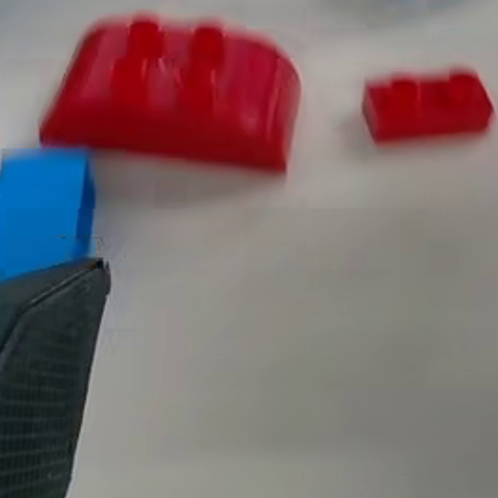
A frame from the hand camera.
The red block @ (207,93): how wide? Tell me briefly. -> Maybe 3.4 centimetres.
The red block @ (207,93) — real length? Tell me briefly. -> Roughly 5.9 centimetres at its longest.
